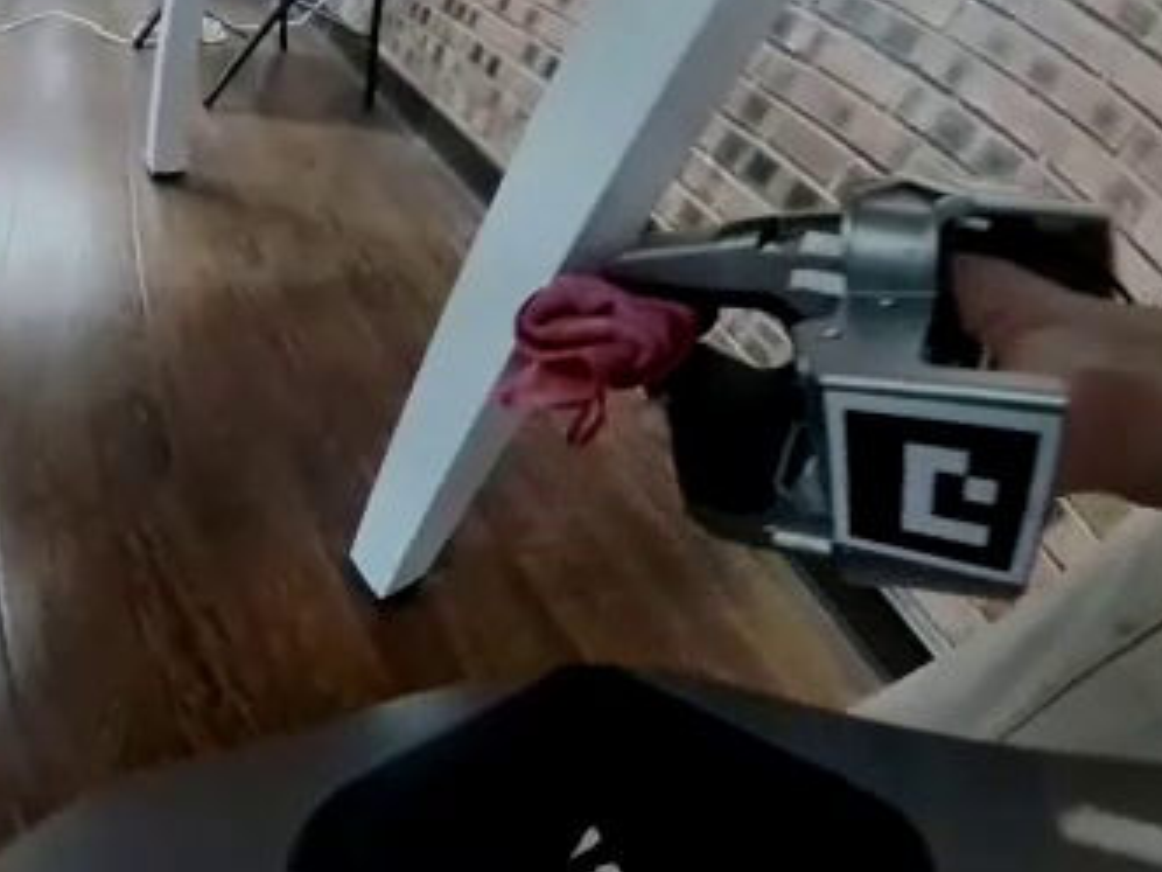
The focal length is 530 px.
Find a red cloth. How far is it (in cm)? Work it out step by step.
Location: (586, 337)
Opposite edges: (517, 338), (657, 383)
Apparent size = √((657 − 517)² + (383 − 338)²) = 147 px
True size ≈ 6.0 cm
Depth = focal length × true size ÷ apparent size = 530 × 6.0 ÷ 147 = 21.6 cm
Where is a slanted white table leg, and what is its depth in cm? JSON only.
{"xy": [631, 75], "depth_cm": 17.7}
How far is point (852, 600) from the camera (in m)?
0.675
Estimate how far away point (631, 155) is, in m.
0.193
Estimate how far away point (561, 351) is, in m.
0.208
